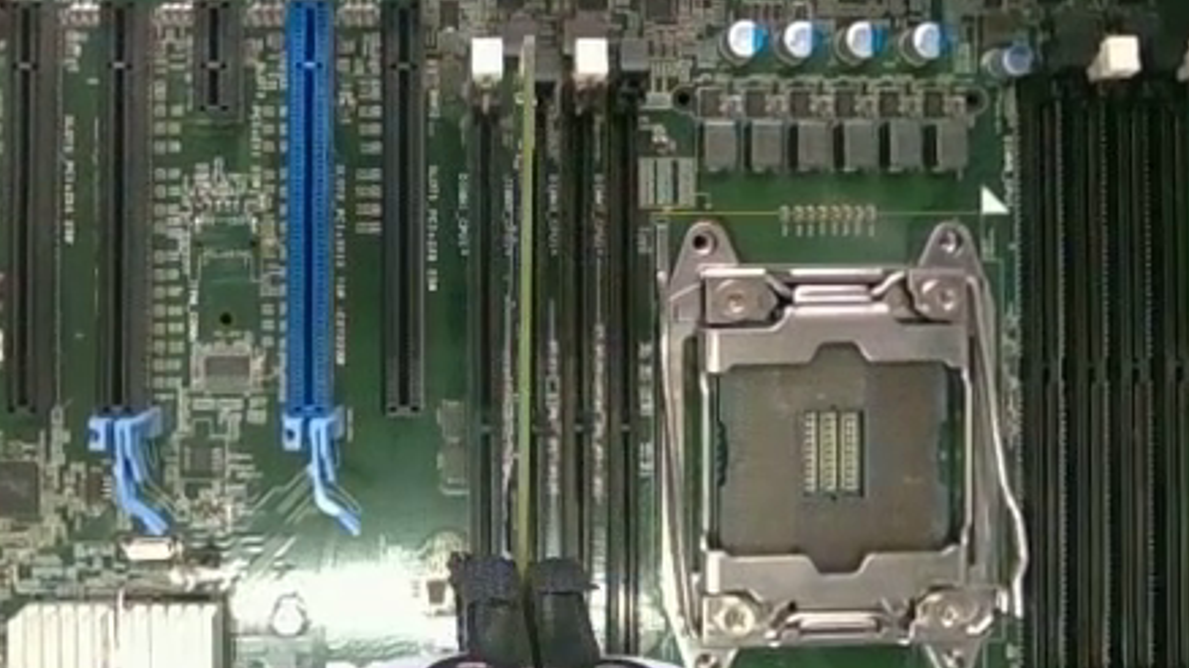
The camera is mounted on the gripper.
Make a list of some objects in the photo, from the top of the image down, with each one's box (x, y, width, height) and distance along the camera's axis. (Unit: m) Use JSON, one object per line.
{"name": "black memory slot", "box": [380, 0, 46, 415], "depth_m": 0.237}
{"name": "black memory slot", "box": [3, 0, 59, 415], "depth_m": 0.233}
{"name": "black expansion slot", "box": [190, 0, 54, 122], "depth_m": 0.234}
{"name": "black expansion slot", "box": [98, 3, 54, 410], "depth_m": 0.232}
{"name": "black memory slot", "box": [524, 73, 35, 484], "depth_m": 0.241}
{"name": "black memory slot", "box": [605, 79, 38, 575], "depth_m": 0.240}
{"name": "black memory slot", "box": [554, 84, 43, 481], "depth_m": 0.240}
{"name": "black memory slot", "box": [464, 103, 41, 451], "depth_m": 0.241}

